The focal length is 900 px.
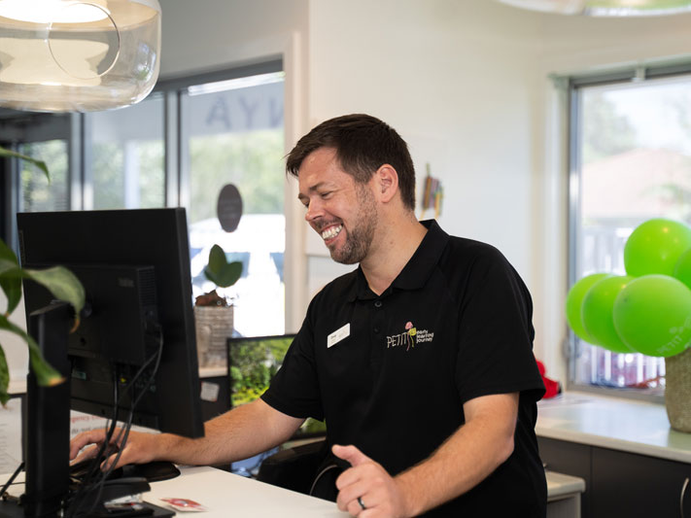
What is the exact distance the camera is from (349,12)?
3.65 meters

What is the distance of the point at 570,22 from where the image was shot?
4315 millimetres

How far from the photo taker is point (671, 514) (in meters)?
2.80

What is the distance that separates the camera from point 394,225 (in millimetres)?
2032

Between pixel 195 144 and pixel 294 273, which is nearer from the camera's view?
pixel 294 273

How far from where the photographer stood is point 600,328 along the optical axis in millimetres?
3252

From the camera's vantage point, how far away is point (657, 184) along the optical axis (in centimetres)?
415

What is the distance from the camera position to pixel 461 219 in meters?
4.13

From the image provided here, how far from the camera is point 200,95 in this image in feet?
14.0

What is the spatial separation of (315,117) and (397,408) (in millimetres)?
1868

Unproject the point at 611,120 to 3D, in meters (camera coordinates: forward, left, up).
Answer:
(4.33, -1.29, 0.67)

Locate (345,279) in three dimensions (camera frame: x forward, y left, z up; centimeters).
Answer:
(215, 0, -5)

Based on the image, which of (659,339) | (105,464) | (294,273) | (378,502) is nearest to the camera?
(378,502)

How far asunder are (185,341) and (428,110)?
9.13 ft

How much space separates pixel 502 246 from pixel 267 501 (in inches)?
116

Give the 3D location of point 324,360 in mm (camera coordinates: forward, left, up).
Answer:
(2014, 48, -227)

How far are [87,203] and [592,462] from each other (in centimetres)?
293

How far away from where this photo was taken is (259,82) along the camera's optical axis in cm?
399

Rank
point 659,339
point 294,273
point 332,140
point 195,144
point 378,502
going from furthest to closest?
point 195,144
point 294,273
point 659,339
point 332,140
point 378,502

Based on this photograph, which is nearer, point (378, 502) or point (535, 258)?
point (378, 502)

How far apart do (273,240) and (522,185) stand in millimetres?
1324

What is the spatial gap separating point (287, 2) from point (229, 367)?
1.54m

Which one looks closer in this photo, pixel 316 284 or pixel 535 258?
pixel 316 284
